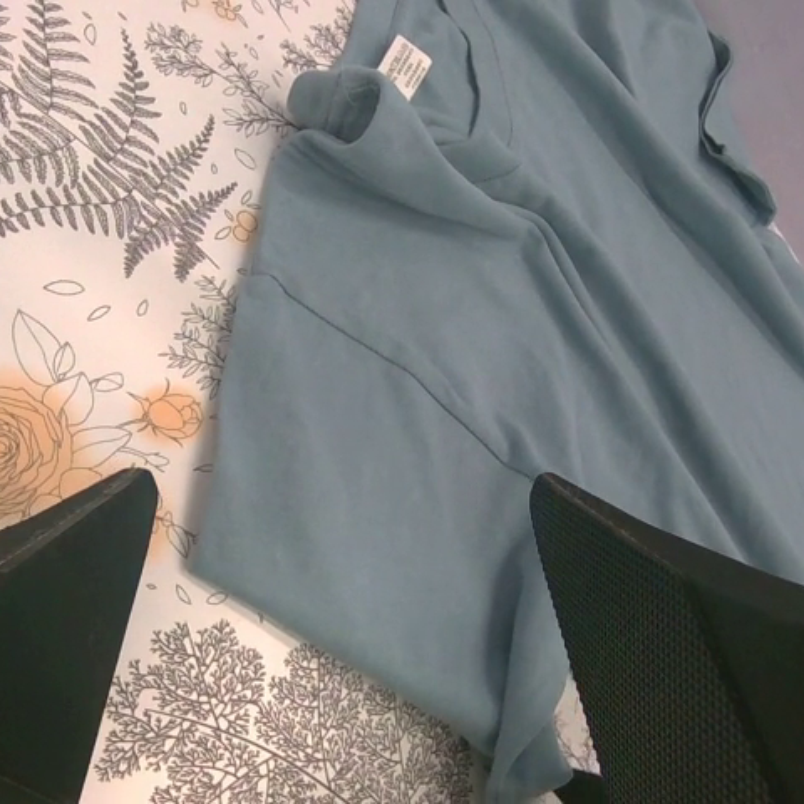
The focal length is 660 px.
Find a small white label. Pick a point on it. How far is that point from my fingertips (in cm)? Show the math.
Where the fingertips would meet: at (337, 487), depth: about 14.9 cm
Small white label: at (407, 66), depth: about 30.1 cm
Forward = object depth - fingertip depth = 30.1 - 14.9 = 15.2 cm
Right of the fingertips: about 3.1 cm
Down from the fingertips: about -17.6 cm
Straight-line distance = sqrt(forward^2 + right^2 + down^2) = sqrt(15.2^2 + 3.1^2 + (-17.6)^2) = 23.5 cm
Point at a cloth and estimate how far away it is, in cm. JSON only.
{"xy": [521, 275], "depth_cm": 33.6}
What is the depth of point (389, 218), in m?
0.295
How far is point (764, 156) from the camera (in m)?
0.490
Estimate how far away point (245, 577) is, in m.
0.231
